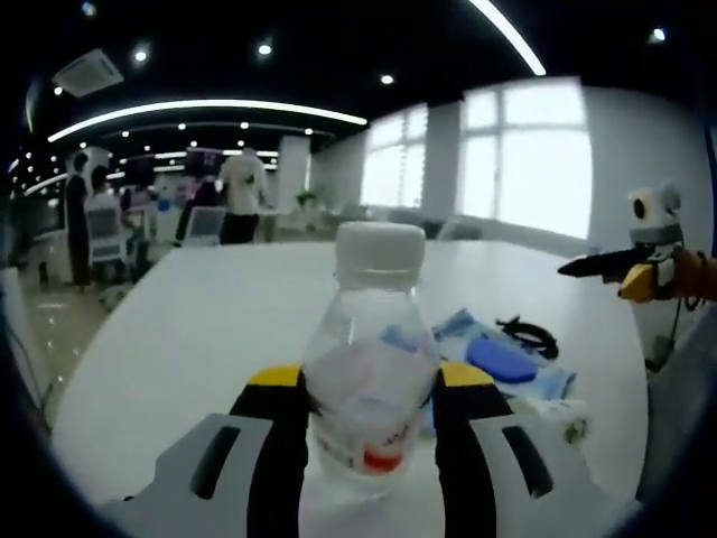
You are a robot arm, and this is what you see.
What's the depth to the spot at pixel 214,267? The depth is 21.9 in.
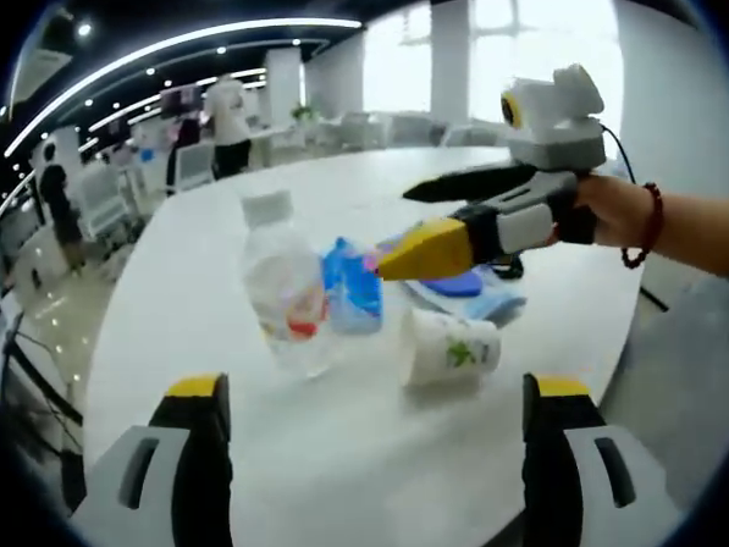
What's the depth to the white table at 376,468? The depth is 6.3 in.
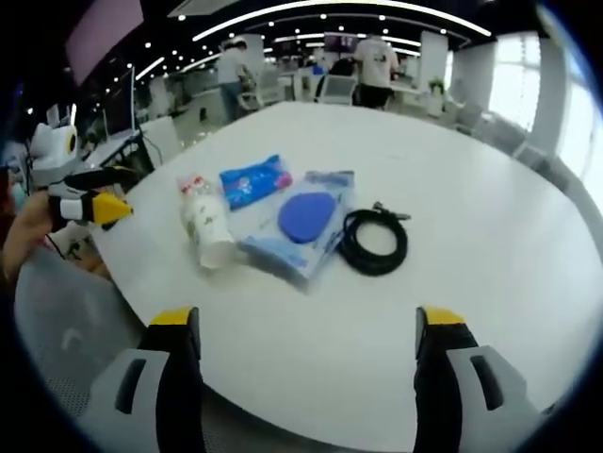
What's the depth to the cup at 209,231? The depth is 8.6 in.
